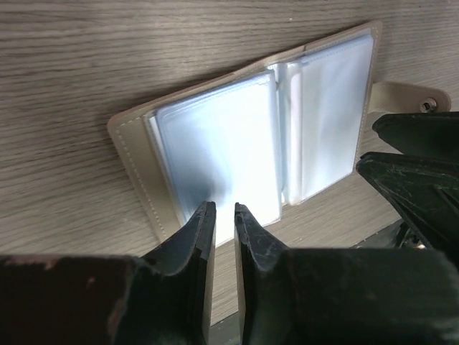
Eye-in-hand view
Left or right: where is the taupe card holder located at column 133, row 129 relative to the jaws?

Left.

How far must the jaws travel forward to reach the level of the taupe card holder located at column 133, row 129?

0.8 centimetres.

